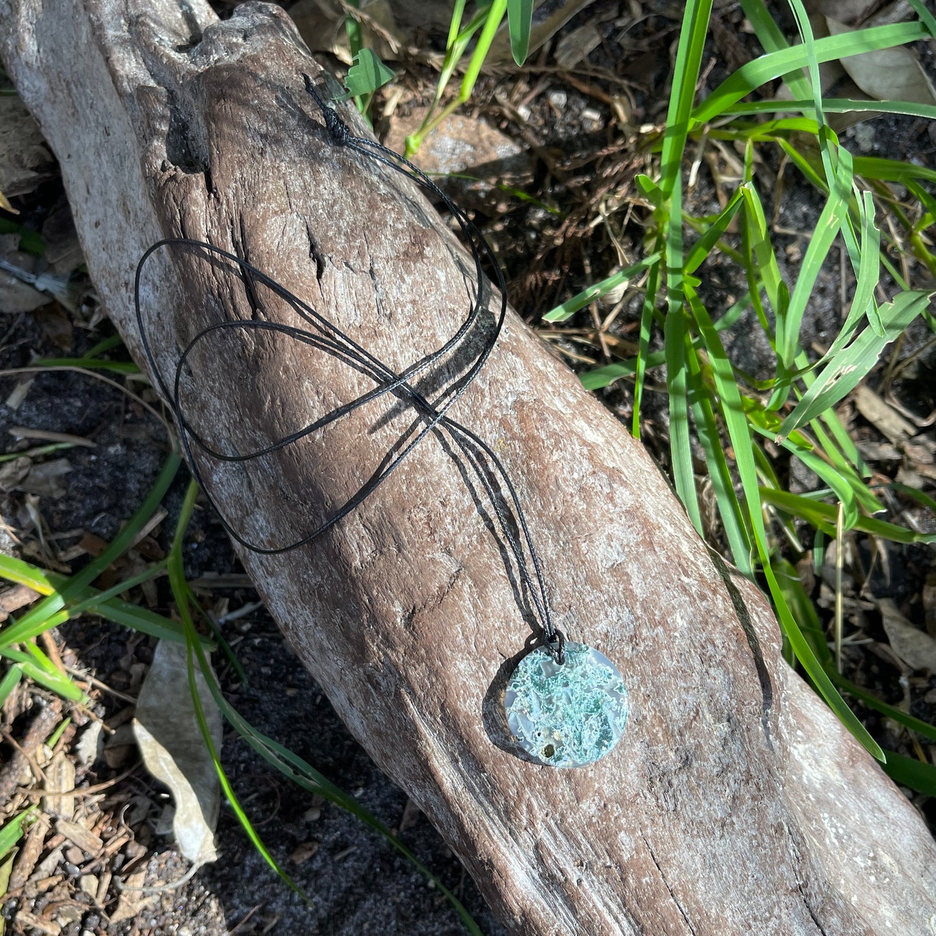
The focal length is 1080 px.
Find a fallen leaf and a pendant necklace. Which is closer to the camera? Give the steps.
Fallen leaf: at (180, 749), depth: about 33.1 cm
Pendant necklace: at (550, 674), depth: about 25.5 cm
Compare the depths: 25.5 < 33.1
Closer to the camera: pendant necklace
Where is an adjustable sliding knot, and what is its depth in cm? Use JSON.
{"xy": [328, 116], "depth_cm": 28.2}
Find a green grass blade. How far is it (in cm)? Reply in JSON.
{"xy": [758, 529], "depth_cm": 29.3}
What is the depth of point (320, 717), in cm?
33.8
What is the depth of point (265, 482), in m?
0.28
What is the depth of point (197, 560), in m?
0.35
